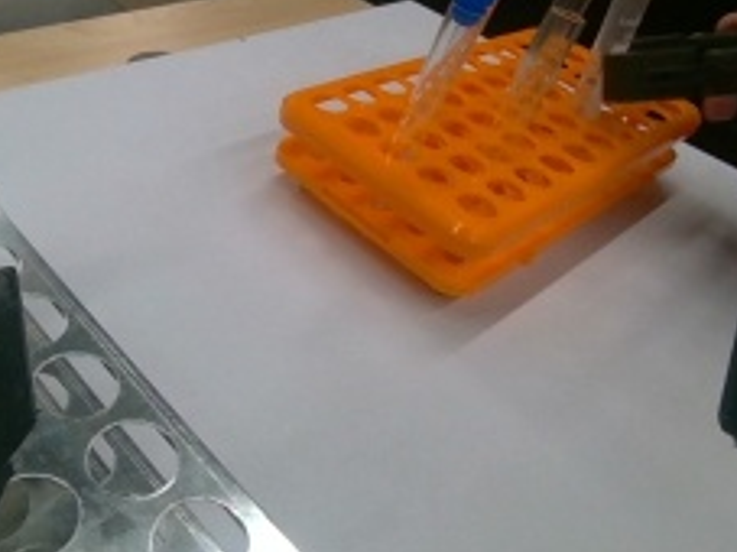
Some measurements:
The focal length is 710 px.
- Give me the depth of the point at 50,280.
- 6.9 inches.
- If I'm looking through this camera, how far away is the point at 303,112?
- 12.8 inches.
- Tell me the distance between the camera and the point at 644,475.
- 10.9 inches.
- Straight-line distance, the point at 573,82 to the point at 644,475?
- 9.4 inches.
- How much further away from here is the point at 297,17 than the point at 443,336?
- 10.6 inches.
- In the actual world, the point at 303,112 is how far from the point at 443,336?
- 4.7 inches.
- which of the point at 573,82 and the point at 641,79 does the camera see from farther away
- The point at 573,82.
